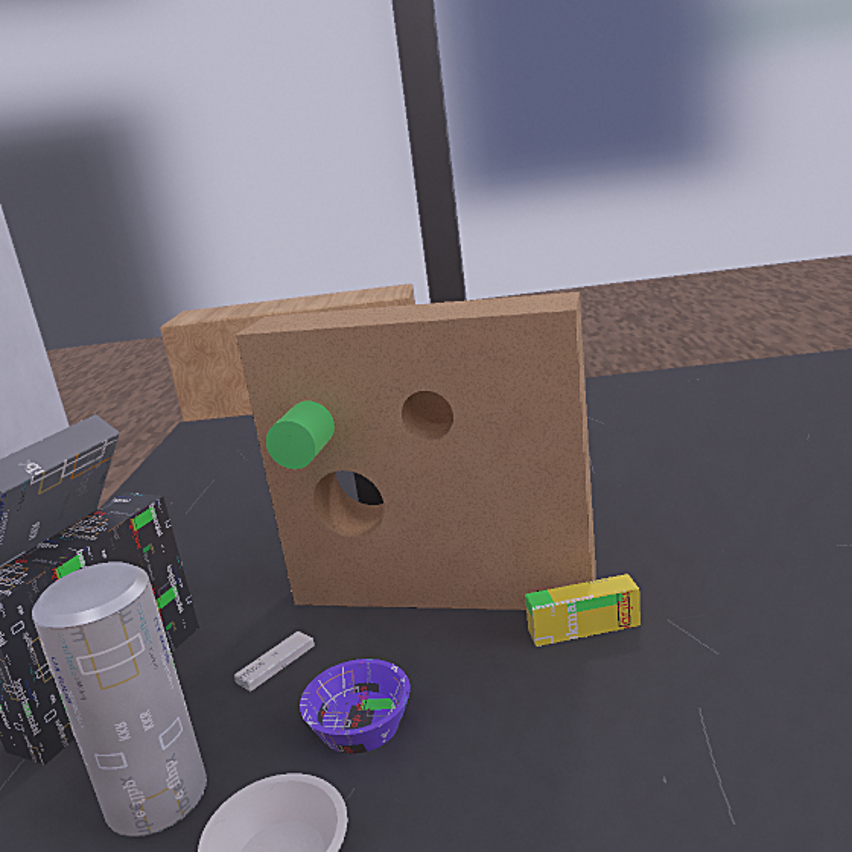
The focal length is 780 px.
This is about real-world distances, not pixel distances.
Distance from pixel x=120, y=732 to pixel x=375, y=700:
149 millimetres
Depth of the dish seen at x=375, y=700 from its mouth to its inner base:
16 millimetres
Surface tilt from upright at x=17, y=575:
90°
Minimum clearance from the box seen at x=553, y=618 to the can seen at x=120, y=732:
210 millimetres
